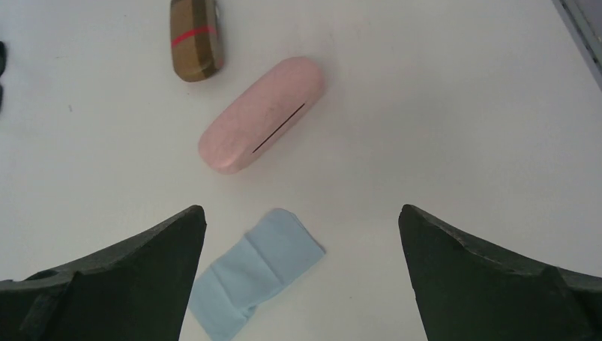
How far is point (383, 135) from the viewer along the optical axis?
13.12 inches

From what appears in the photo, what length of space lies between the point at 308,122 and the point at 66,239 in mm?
307

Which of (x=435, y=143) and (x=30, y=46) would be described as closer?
(x=435, y=143)

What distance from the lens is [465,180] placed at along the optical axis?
11.83 inches

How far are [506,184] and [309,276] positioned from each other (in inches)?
7.91

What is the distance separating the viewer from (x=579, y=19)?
1.117ft

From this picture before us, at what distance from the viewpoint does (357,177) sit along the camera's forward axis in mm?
323

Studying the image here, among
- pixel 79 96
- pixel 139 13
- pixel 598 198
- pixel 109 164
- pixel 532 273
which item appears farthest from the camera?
pixel 139 13

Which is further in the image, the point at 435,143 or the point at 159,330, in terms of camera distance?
the point at 435,143

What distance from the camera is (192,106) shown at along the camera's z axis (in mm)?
398

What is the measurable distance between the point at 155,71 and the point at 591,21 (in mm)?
513

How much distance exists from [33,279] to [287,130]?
30.0cm

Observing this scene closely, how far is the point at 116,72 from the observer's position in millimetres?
446

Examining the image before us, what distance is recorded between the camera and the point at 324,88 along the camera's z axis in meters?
0.367

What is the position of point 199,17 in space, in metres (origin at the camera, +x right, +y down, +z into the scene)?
(-0.125, -0.187, 0.396)

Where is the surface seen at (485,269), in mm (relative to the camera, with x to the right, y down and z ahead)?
(46, 25, 79)

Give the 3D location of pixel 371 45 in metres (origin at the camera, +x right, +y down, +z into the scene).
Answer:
(0.082, -0.146, 0.376)

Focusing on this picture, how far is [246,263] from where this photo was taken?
0.315 m

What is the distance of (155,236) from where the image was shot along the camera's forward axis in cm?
10.2

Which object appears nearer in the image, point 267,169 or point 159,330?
point 159,330

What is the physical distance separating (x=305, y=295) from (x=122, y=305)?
0.234m

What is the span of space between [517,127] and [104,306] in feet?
1.163

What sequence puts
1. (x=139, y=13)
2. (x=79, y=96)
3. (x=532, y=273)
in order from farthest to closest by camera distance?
(x=139, y=13) → (x=79, y=96) → (x=532, y=273)
